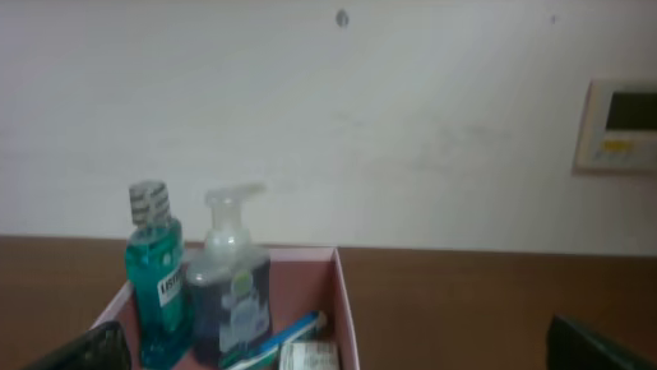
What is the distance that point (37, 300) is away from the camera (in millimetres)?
489

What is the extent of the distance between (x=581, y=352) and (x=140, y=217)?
345 millimetres

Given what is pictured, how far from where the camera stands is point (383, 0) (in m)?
0.56

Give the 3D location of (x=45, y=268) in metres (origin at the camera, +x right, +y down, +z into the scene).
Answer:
(-0.391, 0.115, 0.563)

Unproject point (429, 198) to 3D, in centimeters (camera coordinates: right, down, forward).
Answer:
(15.3, 2.1, 63.1)

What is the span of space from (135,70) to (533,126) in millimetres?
576

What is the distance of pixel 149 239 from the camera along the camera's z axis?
353 millimetres

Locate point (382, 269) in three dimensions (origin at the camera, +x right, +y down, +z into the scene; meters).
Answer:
(0.075, 0.119, 0.577)

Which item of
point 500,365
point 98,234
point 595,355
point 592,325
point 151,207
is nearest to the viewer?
point 595,355

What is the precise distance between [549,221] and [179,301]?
1.763 ft

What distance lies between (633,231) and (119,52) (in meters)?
0.81

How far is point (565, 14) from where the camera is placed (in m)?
0.54

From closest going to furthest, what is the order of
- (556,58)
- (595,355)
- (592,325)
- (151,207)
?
(595,355) → (151,207) → (592,325) → (556,58)

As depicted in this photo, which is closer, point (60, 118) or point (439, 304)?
point (439, 304)

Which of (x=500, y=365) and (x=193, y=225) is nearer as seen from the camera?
(x=500, y=365)

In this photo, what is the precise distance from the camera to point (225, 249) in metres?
0.37

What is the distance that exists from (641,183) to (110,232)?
82.0cm

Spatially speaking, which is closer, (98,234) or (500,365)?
(500,365)

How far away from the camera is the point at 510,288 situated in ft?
1.76

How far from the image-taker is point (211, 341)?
378 mm

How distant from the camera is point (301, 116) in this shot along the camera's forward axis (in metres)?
0.61

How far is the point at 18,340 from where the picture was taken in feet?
1.38

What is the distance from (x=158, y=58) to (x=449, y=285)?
512 mm
